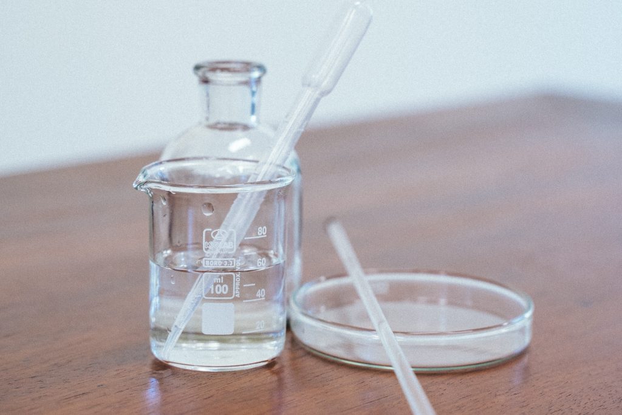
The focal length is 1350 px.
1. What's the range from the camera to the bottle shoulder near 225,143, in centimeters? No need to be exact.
54 cm
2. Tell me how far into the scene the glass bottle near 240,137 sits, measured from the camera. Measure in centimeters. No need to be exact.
55 cm
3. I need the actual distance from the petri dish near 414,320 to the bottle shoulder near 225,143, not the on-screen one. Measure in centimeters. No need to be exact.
11 cm
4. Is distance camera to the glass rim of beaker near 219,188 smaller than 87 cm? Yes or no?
yes
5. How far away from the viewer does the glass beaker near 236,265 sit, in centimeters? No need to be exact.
51 cm
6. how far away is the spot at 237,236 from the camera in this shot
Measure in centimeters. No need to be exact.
51 cm
